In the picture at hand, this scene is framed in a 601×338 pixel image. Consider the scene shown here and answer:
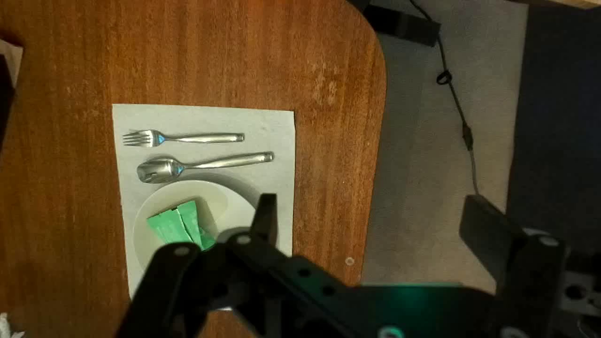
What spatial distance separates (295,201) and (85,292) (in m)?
0.418

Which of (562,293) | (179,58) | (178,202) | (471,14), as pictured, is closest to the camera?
(562,293)

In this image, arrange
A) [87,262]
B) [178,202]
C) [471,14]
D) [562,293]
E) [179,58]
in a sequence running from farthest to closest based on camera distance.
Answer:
[471,14] > [87,262] > [178,202] > [179,58] > [562,293]

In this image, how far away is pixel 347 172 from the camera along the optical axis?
534 mm

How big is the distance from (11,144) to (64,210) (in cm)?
13.0

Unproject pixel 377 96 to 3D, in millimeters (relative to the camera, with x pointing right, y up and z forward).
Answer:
(110, 109, 504)

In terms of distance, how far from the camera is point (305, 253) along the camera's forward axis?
1.875 feet

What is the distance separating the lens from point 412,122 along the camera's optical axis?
4.082 feet

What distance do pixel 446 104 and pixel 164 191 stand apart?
103.4cm

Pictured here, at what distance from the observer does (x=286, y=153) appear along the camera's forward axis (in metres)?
0.530

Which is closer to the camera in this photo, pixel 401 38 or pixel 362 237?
pixel 362 237

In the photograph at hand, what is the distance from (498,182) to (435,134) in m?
0.304

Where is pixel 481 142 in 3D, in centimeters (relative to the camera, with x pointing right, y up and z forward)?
(64.8, 10.2, 124.6)

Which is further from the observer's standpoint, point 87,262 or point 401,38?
point 401,38

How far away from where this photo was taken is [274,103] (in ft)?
1.686

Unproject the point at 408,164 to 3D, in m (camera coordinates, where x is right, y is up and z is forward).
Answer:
(0.394, 0.021, 1.281)

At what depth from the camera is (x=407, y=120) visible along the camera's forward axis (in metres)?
1.244

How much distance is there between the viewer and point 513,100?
1.207 m

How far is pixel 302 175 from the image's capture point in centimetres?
53.9

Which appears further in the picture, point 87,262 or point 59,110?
point 87,262

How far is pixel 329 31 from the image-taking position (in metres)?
0.486

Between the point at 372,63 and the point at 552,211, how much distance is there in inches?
42.15

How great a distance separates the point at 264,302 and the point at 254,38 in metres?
0.459
